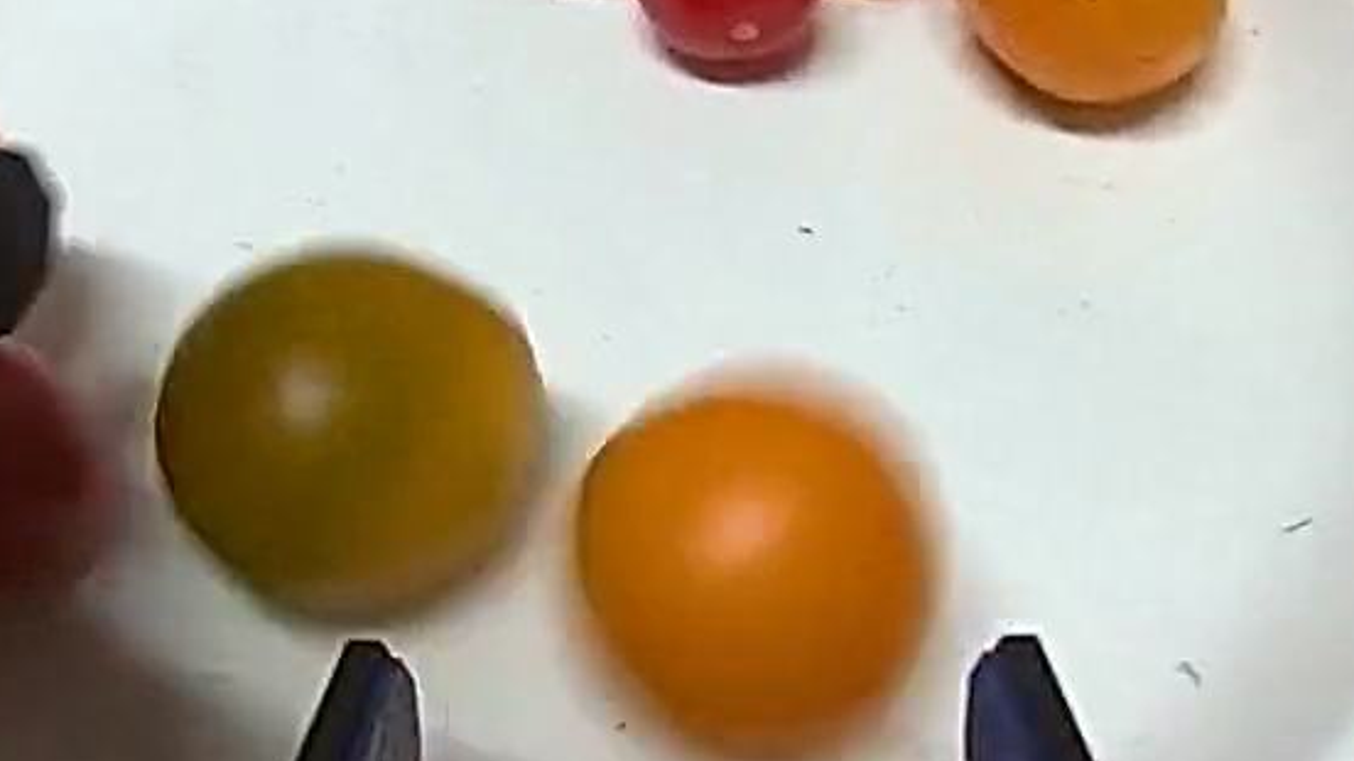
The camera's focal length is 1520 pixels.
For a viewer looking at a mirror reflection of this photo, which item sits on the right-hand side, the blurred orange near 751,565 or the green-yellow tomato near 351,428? The green-yellow tomato.
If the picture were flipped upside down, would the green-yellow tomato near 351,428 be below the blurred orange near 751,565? Yes.
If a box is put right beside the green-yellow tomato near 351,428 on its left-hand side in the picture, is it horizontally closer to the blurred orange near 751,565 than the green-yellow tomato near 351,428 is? No.
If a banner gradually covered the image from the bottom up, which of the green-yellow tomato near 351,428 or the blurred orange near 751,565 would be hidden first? The blurred orange.
